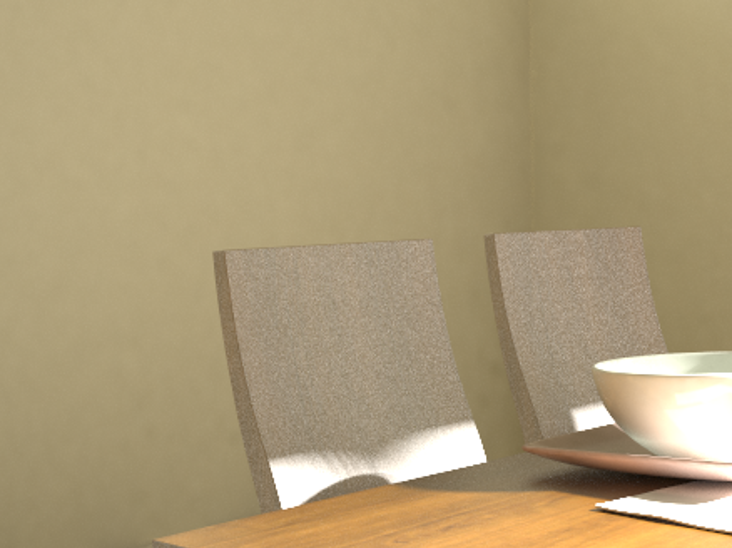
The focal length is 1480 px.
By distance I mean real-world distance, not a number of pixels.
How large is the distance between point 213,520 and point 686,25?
2.46 m

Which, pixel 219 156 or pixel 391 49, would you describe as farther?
pixel 391 49

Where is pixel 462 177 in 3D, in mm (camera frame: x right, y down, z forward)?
(365, -364, 5593)

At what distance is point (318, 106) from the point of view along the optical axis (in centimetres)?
503

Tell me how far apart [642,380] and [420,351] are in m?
0.40

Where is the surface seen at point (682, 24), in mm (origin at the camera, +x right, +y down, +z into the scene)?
(1166, -920, 5397)

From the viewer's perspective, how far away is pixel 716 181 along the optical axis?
17.5 feet

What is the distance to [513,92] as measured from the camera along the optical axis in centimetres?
581

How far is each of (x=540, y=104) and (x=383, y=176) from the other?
920 mm

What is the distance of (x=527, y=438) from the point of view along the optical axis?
6.43 ft

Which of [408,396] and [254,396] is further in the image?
[408,396]

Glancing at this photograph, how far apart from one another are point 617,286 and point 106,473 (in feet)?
8.54

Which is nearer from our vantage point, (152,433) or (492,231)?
(152,433)

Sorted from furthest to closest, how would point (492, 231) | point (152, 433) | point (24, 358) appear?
point (492, 231) → point (152, 433) → point (24, 358)

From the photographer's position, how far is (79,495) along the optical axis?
4371mm

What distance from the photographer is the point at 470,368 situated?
5.66 m

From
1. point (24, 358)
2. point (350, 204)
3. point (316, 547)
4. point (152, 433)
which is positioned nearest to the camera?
point (316, 547)

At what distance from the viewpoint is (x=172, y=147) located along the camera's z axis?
4582 millimetres

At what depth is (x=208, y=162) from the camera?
185 inches

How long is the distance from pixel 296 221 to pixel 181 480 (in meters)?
0.94

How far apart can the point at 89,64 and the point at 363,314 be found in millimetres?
2851

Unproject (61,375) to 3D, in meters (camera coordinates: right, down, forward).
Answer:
(-0.88, 0.29, 4.31)

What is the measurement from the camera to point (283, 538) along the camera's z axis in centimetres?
124
